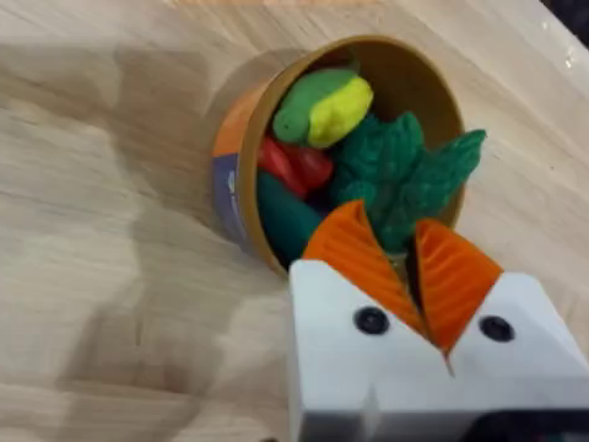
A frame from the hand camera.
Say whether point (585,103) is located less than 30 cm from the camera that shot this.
No

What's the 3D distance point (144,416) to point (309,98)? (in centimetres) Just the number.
22

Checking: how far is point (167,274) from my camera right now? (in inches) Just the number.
11

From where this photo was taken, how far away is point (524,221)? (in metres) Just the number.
0.45

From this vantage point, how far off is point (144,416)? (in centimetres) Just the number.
28

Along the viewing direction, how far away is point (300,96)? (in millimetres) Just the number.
230

